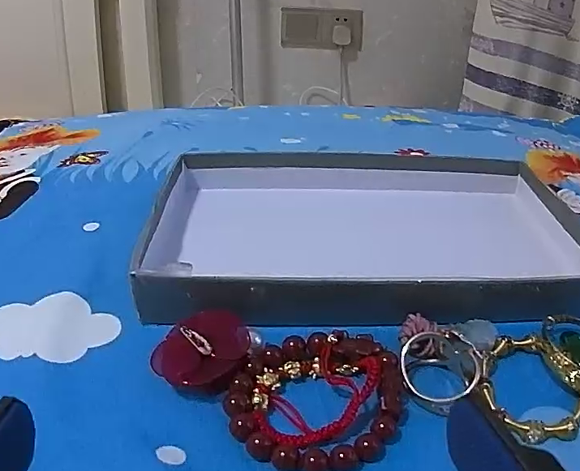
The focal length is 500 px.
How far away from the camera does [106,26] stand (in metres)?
0.95

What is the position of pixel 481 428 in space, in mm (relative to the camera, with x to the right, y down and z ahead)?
(42, 41, 97)

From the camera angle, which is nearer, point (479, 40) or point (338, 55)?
point (479, 40)

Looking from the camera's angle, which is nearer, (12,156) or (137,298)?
(137,298)

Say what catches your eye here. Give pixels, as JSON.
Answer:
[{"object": "red bead bracelet", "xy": [315, 408]}]

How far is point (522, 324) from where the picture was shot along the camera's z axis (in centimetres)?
26.8

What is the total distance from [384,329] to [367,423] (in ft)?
0.22

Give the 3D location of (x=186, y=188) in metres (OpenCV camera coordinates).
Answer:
(-0.080, -0.037, 0.384)

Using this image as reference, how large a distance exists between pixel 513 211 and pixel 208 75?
32.61 inches

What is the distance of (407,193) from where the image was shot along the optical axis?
40.4cm

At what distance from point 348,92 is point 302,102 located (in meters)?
0.11

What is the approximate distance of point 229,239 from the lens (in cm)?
33.8

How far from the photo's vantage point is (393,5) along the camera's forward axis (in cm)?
100.7

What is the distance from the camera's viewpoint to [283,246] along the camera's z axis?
1.093 ft

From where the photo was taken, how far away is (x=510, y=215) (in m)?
0.38

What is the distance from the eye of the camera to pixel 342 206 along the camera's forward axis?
0.38 m

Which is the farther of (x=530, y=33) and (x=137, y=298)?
(x=530, y=33)

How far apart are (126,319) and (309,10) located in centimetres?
92.2
